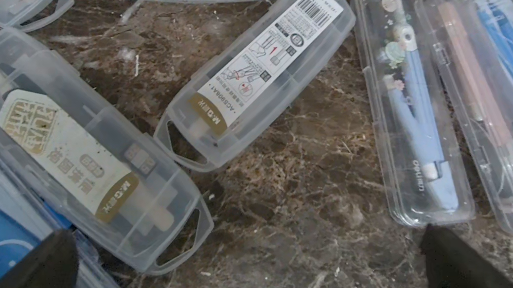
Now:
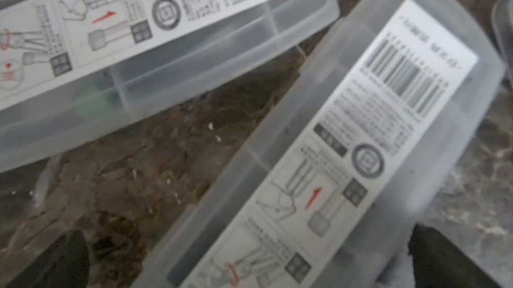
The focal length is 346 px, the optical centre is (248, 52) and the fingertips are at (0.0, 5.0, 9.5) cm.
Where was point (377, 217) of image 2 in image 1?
[300, 64]
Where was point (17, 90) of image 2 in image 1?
out of view
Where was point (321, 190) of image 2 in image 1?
[277, 48]
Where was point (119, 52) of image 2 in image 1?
out of view
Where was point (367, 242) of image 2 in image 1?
[294, 73]
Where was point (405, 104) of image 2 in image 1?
[313, 21]
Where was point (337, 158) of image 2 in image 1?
[284, 37]
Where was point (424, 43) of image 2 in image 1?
[322, 0]
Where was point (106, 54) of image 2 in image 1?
out of view
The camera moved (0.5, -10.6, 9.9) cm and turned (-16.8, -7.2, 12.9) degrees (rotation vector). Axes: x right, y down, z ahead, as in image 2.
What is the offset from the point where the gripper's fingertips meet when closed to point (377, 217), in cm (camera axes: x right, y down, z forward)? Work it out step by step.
In image 1: (300, 64)
Lens distortion: small
Without the rotation = (300, 64) rotated by (16.8, 7.2, -12.9) degrees = (338, -58)
Disparity in y = -58 − 217 = -275 px
Pixels from centre = -58 − 52 = -110 px
Depth = (focal length × move down − pixels from centre × move ahead) ÷ disparity = (346 × (-10.6) − (-110) × 9.9) ÷ (-275) = (-3667.6 − (-1089)) ÷ (-275) = -2578.6 ÷ (-275) = 9.4 cm
Right of the camera ≈ 3.5 cm
Down from the camera ≈ 4.2 cm
From the fingertips = (right, down, depth) − fingertips = (3.5, 4.2, 9.4) − (0.0, 5.0, 9.5) = (3.5, -0.8, -0.1) cm
Between the fingers? maybe
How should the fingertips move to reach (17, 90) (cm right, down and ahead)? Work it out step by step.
In image 1: out of view, so can't triangulate
Estimated depth ≈ 9.0 cm
Right of the camera = (x − centre x) × depth ÷ focal length = (17 − 248) × 9.0 ÷ 346 = -6.0 cm
Down from the camera = (y − centre y) × depth ÷ focal length = (90 − 52) × 9.0 ÷ 346 = 1.0 cm
From the fingertips = (right, down, depth) − fingertips = (-6.0, 1.0, 9.0) − (0.0, 5.0, 9.5) = (-6.0, -4.0, -0.5) cm
Between the fingers? no
